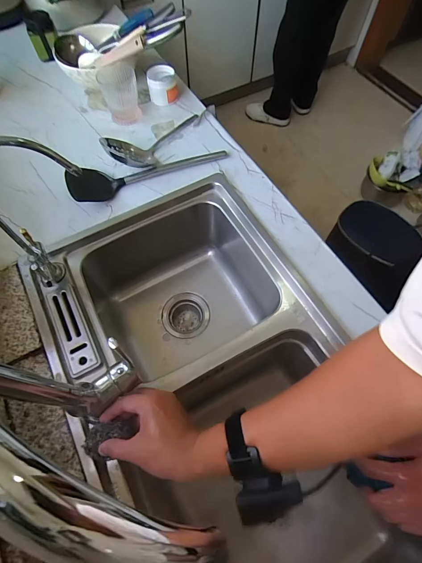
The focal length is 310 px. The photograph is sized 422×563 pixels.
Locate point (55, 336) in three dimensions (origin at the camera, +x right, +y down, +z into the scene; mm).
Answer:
(-251, 89, 494)

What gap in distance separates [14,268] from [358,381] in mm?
586

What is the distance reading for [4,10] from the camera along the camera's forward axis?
3.659 feet

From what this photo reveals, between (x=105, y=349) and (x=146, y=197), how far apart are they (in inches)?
12.70

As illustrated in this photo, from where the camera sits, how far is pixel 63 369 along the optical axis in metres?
0.471

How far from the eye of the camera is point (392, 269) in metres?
1.131

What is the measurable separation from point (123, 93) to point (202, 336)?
0.605 metres

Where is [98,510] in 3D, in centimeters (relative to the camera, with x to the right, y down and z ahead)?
(-4.2, 8.5, 11.4)

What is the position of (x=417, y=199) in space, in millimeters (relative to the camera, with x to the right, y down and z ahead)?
(1008, -399, 1488)

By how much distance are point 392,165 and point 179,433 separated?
1.559 m

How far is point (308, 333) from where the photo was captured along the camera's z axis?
503mm

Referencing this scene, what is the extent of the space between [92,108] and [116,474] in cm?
83.2

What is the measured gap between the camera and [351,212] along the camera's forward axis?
51.14 inches

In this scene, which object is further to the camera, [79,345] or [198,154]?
[198,154]

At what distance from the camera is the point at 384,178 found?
142.7 centimetres

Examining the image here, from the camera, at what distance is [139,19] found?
78.4 centimetres

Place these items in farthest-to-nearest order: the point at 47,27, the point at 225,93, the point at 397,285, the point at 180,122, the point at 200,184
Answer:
1. the point at 225,93
2. the point at 397,285
3. the point at 47,27
4. the point at 180,122
5. the point at 200,184

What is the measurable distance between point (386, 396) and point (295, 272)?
299 millimetres

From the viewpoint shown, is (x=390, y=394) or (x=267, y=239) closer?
(x=390, y=394)

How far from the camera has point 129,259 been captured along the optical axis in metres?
0.703

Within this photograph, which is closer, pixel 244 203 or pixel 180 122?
pixel 244 203

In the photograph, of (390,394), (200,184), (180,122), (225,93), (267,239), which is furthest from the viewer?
(225,93)

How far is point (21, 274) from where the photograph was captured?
55.9cm
